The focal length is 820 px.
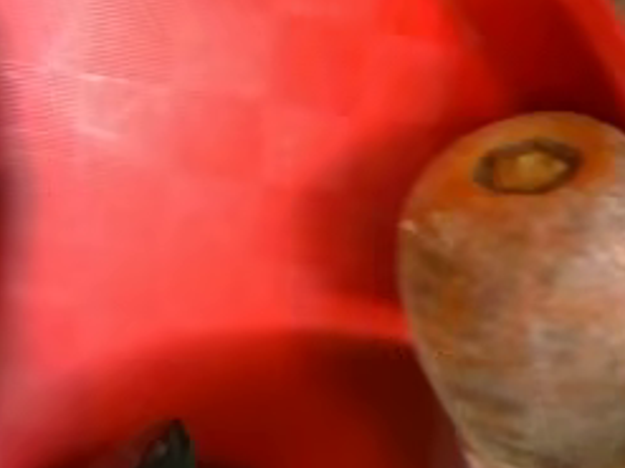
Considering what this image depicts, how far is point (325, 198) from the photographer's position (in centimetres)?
12.2

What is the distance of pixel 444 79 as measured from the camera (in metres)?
0.111

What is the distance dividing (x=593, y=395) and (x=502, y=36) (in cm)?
4.7

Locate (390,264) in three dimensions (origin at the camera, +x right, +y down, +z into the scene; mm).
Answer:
(12, 5, 127)

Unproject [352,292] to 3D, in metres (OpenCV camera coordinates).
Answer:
(0.007, 0.009, 0.130)

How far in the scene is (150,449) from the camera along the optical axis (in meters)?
0.089

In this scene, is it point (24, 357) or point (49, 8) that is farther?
point (24, 357)

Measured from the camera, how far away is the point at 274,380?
139 millimetres

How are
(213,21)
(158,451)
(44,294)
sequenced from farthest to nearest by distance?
1. (44,294)
2. (213,21)
3. (158,451)

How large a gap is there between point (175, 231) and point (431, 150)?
0.040 m

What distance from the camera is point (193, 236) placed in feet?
0.416

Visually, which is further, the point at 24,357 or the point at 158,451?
the point at 24,357

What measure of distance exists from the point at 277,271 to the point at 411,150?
0.094 feet

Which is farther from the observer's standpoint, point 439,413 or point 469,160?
point 439,413

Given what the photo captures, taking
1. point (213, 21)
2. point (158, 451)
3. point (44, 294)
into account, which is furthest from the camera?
point (44, 294)

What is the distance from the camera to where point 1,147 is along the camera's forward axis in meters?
0.122

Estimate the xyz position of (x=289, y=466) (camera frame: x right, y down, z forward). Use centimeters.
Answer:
(-0.3, 4.0, 14.9)

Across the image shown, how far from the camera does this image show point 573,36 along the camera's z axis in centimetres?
9.4

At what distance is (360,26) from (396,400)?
6.4 cm

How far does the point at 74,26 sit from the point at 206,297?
0.044 metres

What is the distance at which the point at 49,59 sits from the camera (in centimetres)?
11.5

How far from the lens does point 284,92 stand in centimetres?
11.4

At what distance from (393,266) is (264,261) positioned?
0.064 feet
